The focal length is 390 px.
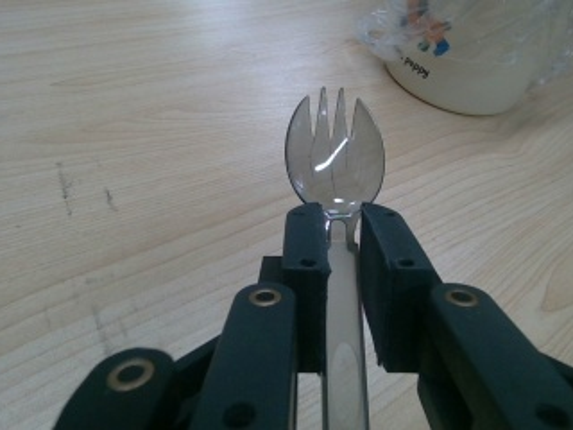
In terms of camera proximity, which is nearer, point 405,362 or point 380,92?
point 405,362

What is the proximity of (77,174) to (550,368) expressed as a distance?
0.779ft

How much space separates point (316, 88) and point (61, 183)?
19.4 cm

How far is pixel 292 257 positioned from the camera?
0.269ft

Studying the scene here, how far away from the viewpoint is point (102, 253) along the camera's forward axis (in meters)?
0.196

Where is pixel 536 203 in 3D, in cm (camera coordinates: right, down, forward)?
(17.4, -0.8, 26.3)

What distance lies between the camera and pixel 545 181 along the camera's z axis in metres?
0.279

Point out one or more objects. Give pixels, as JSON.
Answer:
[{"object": "clear spork", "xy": [333, 162]}]

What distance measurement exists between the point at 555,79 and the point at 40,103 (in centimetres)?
45.7

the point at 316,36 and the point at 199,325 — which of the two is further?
the point at 316,36

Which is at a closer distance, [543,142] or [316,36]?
[543,142]

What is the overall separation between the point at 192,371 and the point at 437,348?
4.3cm

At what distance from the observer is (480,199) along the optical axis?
258 millimetres

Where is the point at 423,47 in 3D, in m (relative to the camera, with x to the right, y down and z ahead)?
(0.105, -0.128, 0.292)

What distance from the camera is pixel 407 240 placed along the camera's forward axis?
86mm

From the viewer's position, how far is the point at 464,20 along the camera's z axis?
26.5 centimetres

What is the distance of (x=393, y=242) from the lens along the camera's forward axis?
85 millimetres

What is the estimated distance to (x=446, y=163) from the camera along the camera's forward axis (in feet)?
0.903
